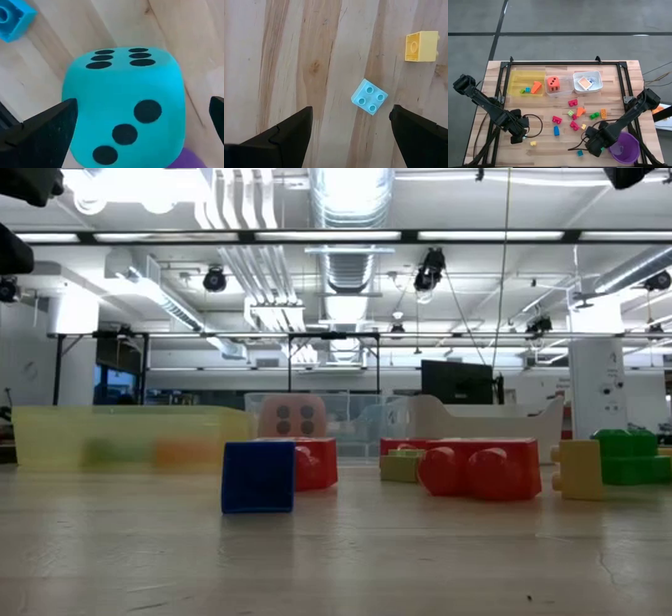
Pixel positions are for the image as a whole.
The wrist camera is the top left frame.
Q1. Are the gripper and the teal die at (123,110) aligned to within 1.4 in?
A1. Yes.

